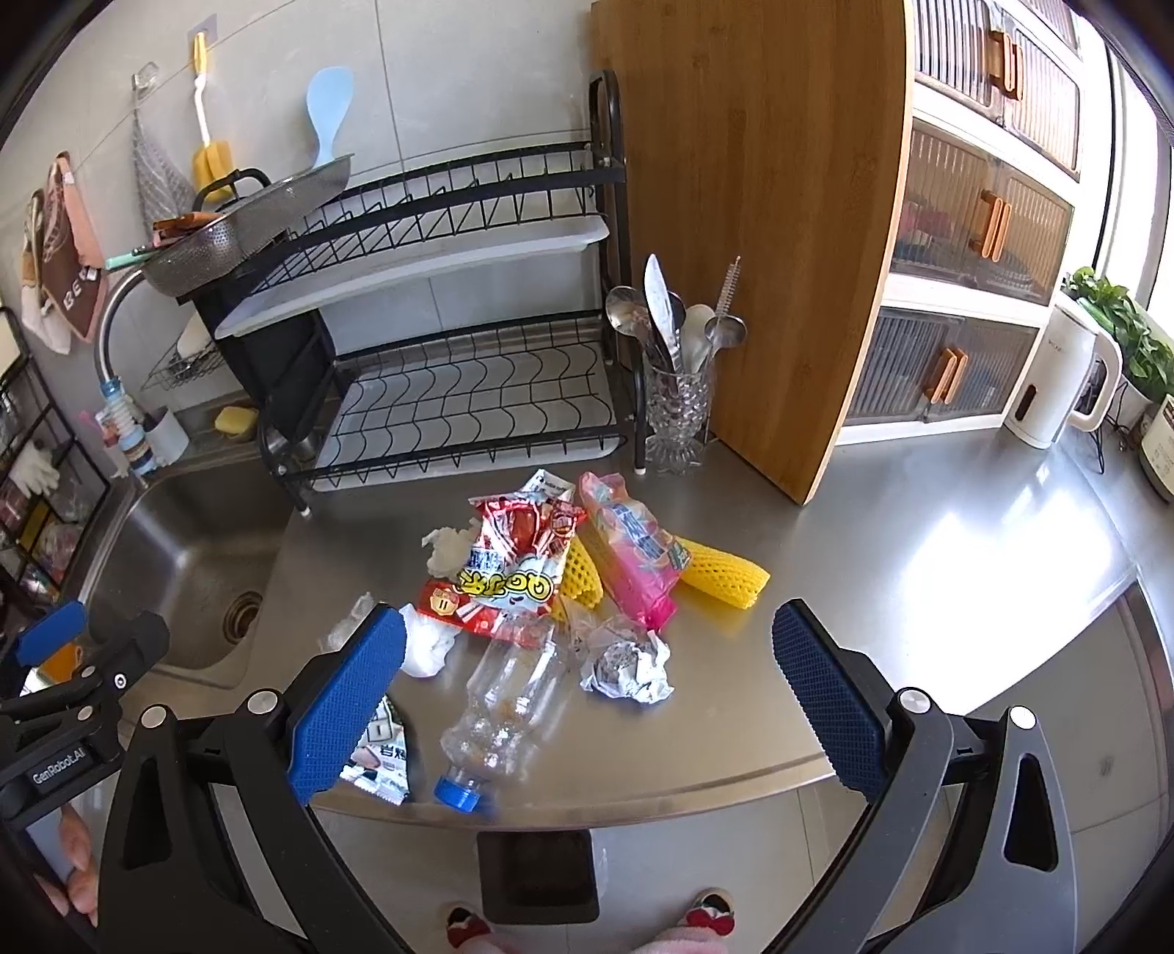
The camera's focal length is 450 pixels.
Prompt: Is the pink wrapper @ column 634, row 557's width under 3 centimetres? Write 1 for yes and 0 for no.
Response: 0

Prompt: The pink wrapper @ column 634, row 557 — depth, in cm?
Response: 36.4 centimetres

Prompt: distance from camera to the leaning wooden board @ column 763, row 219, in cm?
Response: 30.2 centimetres

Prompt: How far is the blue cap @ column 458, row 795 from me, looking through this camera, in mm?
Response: 240 millimetres

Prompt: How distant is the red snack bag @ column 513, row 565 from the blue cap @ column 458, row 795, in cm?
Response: 18.6 centimetres

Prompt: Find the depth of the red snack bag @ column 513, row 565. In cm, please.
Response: 35.7 centimetres

